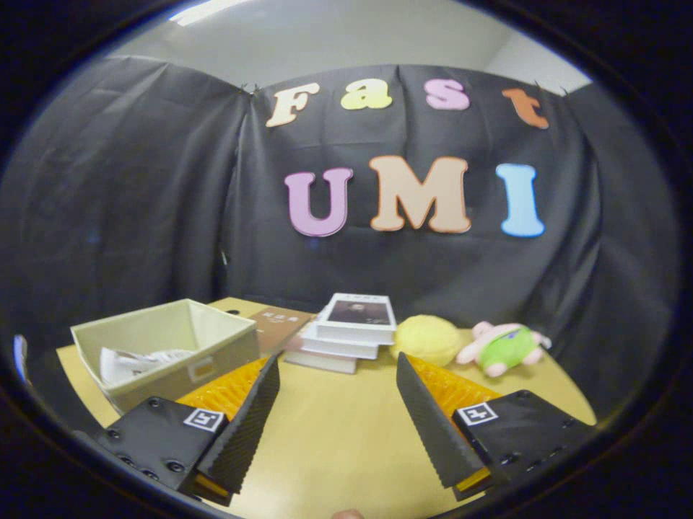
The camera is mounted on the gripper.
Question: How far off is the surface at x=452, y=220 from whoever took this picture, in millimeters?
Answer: 852 millimeters

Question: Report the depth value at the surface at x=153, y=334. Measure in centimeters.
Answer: 31.5 centimeters

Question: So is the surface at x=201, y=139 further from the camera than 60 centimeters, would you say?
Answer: yes

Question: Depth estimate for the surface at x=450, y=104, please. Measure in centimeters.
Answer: 79.5 centimeters

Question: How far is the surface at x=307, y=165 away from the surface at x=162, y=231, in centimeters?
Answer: 76.1 centimeters

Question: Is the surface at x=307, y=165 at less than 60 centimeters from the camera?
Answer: no

